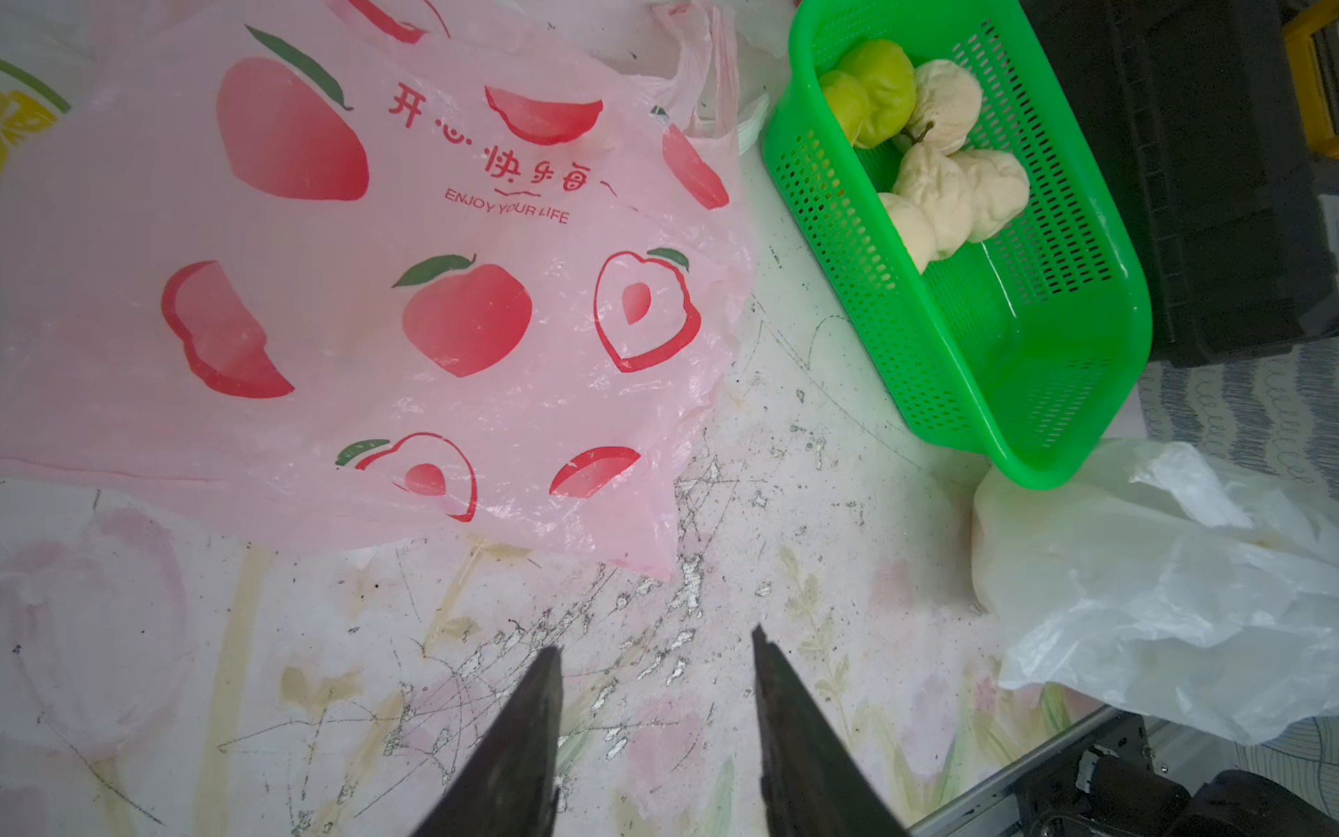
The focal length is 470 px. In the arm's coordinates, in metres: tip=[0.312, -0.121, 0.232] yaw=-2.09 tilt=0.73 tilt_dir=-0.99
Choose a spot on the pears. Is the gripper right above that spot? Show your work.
Pears: at (941, 181)
Spot straight below the gripper: (528, 552)
Error right in the image: about 0.306 m
Error up in the image: about 0.267 m
Image right, in the arm's axes = (cos(yaw), sin(yaw)) = (cos(-2.09), sin(-2.09)) = (-0.496, -0.868)
Image up, in the arm's axes = (-sin(yaw), cos(yaw)) = (0.868, -0.496)
Move = error right * image right + error up * image up = 0.306 * (-0.496, -0.868) + 0.267 * (0.868, -0.496) = (0.080, -0.398) m
Target = tip + move = (0.312, -0.121) + (0.080, -0.398) = (0.392, -0.519) m
Length of the move = sqrt(0.080^2 + (-0.398)^2) = 0.406 m
Lined up (within 0.02 m)? 0.406 >= 0.02, so no
